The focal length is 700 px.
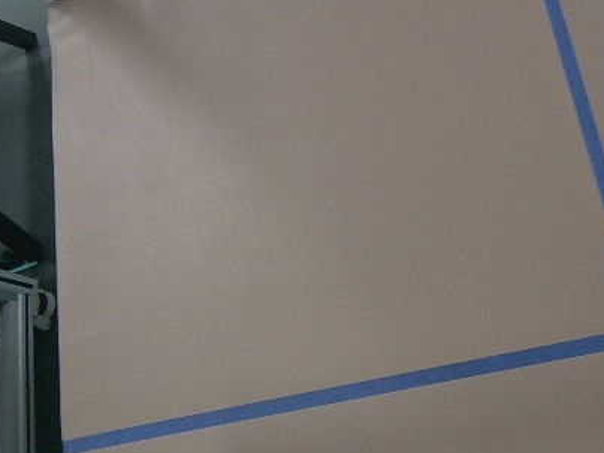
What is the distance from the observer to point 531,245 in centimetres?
43.6

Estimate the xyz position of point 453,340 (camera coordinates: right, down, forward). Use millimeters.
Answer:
(96, 72, 437)

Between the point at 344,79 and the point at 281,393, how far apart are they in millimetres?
227

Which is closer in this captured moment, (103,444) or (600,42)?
(600,42)

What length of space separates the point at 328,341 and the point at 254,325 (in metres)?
0.053

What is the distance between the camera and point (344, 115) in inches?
19.71

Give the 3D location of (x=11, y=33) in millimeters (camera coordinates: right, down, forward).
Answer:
(-676, -451, 1672)

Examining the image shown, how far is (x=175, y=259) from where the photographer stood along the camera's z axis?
513mm

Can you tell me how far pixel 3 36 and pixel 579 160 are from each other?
5.075 feet

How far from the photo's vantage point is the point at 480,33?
1.587 ft

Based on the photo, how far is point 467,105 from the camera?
0.473 m

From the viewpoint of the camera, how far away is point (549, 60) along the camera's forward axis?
1.518 feet

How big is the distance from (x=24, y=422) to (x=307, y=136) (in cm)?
106.5

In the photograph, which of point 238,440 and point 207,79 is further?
point 207,79

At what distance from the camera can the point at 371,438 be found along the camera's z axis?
17.26 inches

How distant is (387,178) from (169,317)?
0.182 m

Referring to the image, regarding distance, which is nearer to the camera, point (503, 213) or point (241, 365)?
point (503, 213)

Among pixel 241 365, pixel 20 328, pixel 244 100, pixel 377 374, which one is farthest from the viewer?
pixel 20 328

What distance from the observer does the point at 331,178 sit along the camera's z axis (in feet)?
1.614

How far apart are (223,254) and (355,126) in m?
0.131

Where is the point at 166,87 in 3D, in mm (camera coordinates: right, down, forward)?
(-106, -109, 554)

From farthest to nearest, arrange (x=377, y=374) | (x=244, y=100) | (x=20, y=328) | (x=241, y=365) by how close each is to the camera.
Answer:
(x=20, y=328) → (x=244, y=100) → (x=241, y=365) → (x=377, y=374)

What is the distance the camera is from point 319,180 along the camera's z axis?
49.4cm
